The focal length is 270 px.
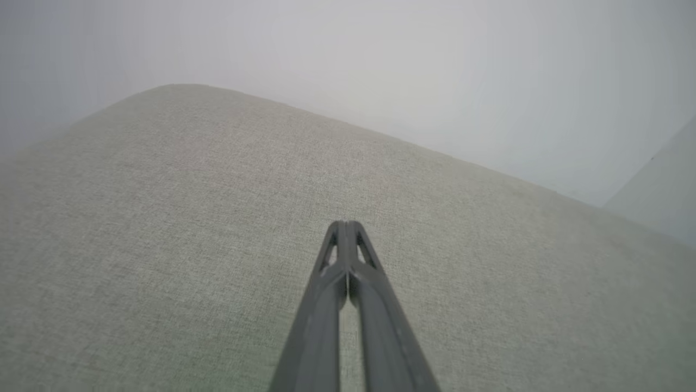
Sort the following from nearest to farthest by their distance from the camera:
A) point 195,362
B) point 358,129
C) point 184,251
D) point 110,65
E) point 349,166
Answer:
1. point 195,362
2. point 184,251
3. point 349,166
4. point 358,129
5. point 110,65

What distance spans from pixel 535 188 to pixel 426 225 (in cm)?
28.1

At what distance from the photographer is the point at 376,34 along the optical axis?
0.511m

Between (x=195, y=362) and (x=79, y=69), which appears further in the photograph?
(x=79, y=69)

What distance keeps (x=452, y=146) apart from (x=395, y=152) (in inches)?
12.24

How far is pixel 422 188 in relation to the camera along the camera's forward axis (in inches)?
12.70

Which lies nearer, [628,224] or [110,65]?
[628,224]

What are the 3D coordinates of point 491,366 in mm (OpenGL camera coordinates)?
(100, -123, -182)

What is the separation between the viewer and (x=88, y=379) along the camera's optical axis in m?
0.127

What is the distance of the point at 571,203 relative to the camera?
1.387ft

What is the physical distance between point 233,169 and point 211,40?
41.3 centimetres

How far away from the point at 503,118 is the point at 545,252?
0.404m

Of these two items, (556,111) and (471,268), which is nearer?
(471,268)

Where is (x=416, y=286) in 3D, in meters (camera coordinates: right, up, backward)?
(0.055, -0.078, -0.211)

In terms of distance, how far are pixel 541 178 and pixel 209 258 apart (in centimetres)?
76.9

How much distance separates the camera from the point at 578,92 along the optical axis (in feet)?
1.807

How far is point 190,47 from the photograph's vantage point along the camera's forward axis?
54.0 cm

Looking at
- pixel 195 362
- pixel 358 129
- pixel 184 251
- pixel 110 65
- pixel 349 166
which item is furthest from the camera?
pixel 110 65

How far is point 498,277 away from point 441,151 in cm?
45.1

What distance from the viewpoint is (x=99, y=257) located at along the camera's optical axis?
0.172 meters

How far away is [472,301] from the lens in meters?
0.214

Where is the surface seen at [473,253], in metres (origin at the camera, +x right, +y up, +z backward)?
(0.120, -0.062, -0.254)

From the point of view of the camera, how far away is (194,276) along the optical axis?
6.98 inches
